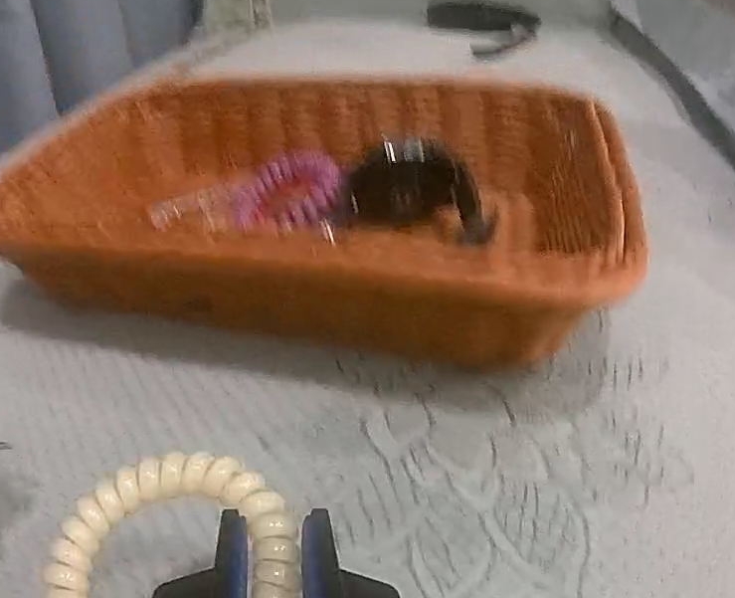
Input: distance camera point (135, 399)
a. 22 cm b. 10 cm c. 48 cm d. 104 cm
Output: a
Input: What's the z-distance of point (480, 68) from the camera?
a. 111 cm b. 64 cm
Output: b
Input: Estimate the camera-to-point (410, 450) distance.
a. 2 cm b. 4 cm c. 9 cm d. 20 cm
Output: d
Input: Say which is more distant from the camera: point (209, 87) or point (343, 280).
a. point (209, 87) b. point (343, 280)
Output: a
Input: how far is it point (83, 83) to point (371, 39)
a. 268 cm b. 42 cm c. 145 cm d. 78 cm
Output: b
